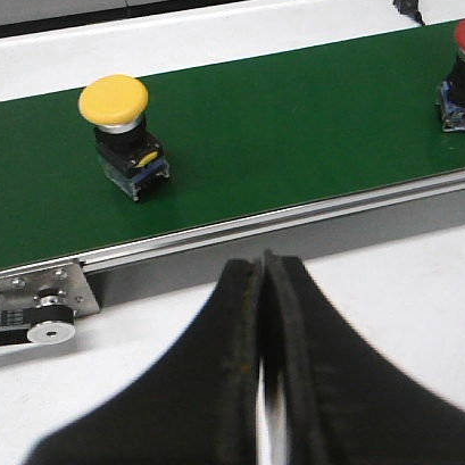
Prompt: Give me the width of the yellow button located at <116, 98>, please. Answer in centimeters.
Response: 3.8 cm

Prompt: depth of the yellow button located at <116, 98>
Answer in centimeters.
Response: 31.8 cm

